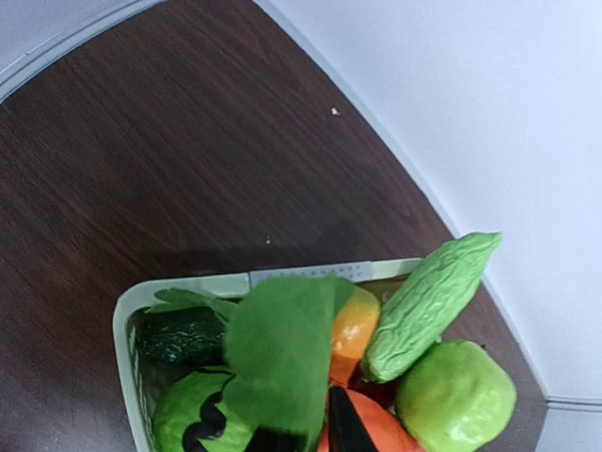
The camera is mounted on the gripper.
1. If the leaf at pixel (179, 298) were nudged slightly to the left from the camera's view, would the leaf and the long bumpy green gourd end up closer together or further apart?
further apart
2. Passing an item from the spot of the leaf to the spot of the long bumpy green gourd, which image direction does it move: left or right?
right
